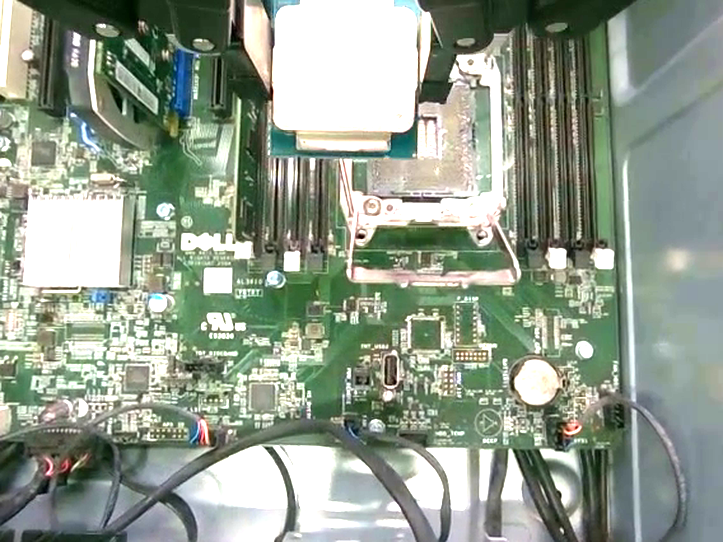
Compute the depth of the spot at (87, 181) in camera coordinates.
The depth of the spot at (87, 181) is 24.6 centimeters.
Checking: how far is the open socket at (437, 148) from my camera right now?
From where the picture was taken, the open socket at (437, 148) is about 23.7 centimeters away.
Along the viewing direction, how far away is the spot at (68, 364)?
From the lens, the spot at (68, 364) is about 23.7 centimeters away.
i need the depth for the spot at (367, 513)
Relative to the camera, the spot at (367, 513) sits at a depth of 23.8 centimeters.
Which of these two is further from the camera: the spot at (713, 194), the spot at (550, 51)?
Of the spot at (713, 194) and the spot at (550, 51), the camera is farther from the spot at (550, 51).
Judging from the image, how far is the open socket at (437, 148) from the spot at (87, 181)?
Taking depth into account, the open socket at (437, 148) and the spot at (87, 181) are 17.0 centimeters apart.
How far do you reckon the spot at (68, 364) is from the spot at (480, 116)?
As the crow flies, the spot at (68, 364) to the spot at (480, 116) is 22.8 centimeters.
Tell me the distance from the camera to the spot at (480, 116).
The range from the camera to the spot at (480, 116) is 24.1 centimeters.
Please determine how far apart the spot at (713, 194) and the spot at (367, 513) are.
The spot at (713, 194) and the spot at (367, 513) sit about 19.8 centimeters from each other.
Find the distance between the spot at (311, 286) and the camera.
The camera is separated from the spot at (311, 286) by 23.7 centimeters.
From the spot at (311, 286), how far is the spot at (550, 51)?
Straight-line distance, the spot at (311, 286) to the spot at (550, 51): 16.4 centimeters.
